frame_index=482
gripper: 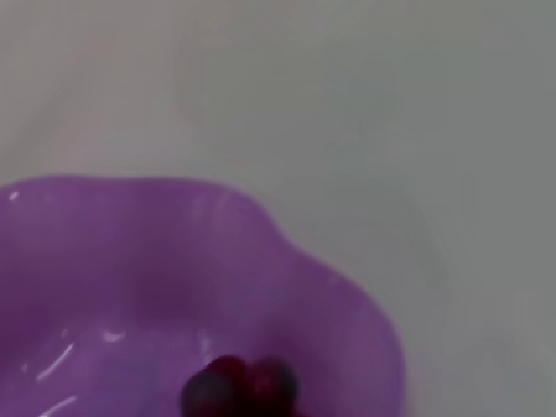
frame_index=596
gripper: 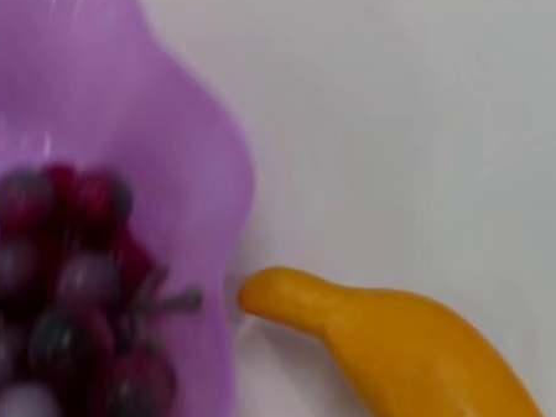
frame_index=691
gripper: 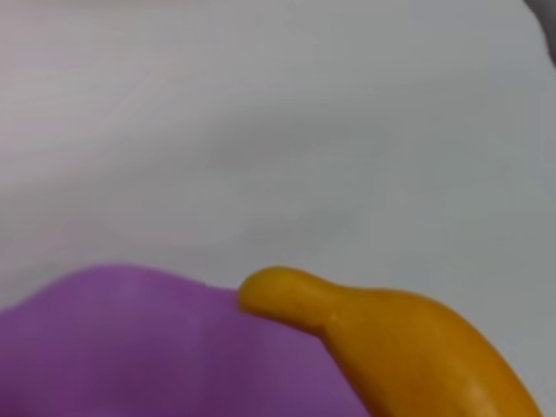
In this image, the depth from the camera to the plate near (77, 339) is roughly 10.4 inches.
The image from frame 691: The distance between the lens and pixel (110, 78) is 14.7 inches.
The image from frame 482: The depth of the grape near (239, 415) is 8.9 inches.
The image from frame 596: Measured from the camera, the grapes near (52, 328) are 6.8 inches away.
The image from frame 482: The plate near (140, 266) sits 10.9 inches from the camera.
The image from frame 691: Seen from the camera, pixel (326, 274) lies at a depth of 13.9 inches.
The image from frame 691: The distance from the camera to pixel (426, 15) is 19.5 inches.
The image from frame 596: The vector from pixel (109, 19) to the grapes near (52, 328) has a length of 3.8 inches.
